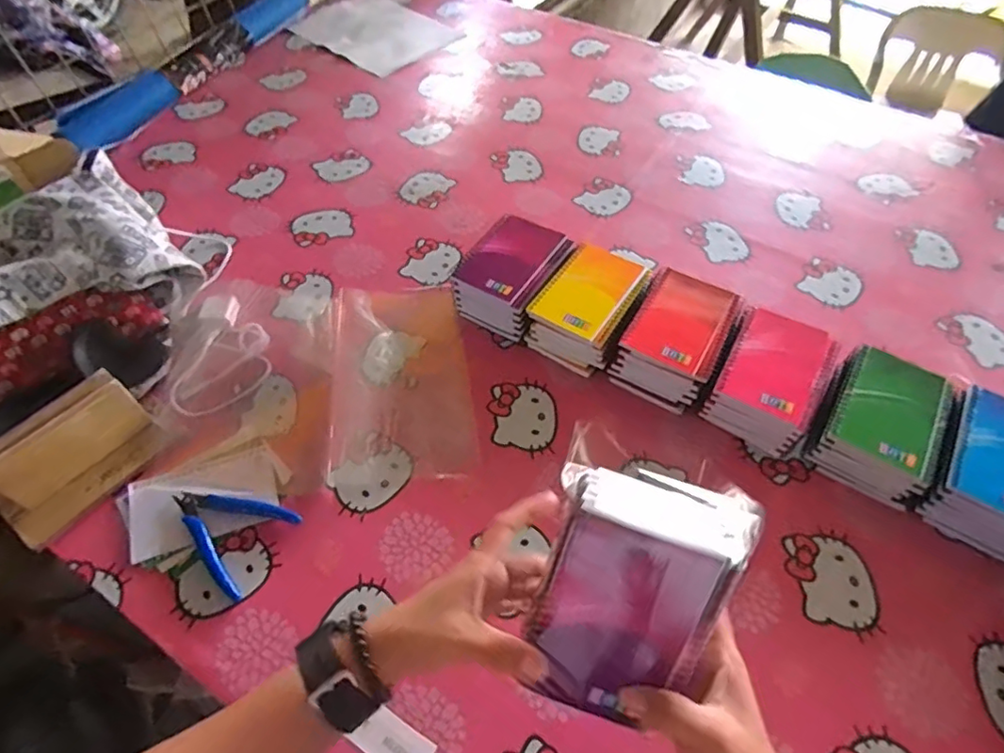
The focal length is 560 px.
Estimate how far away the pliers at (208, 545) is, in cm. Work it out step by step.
Edges: (181, 519), (301, 519)
Real size across the line of sight ≈ 11.2 cm
Size in the image = 301 − 181 = 120 px
Depth = focal length × real size / size in the image = 560 × 11.2 / 120 = 52.3 cm
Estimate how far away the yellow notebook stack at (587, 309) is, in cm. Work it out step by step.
Edges: (613, 253), (554, 361)
Real size across the line of sight ≈ 14.2 cm
Size in the image = √((613 − 554)² + (361 − 253)²) = 123 px
Depth = focal length × real size / size in the image = 560 × 14.2 / 123 = 64.7 cm
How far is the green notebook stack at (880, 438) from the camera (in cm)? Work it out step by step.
Edges: (914, 365), (859, 491)
Real size across the line of sight ≈ 13.8 cm
Size in the image = √((914 − 859)² + (491 − 365)²) = 137 px
Depth = focal length × real size / size in the image = 560 × 13.8 / 137 = 56.4 cm
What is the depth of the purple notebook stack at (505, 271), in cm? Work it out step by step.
Edges: (536, 223), (478, 325)
Real size across the line of sight ≈ 14.2 cm
Size in the image = √((536 − 478)² + (325 − 223)²) = 117 px
Depth = focal length × real size / size in the image = 560 × 14.2 / 117 = 68.0 cm
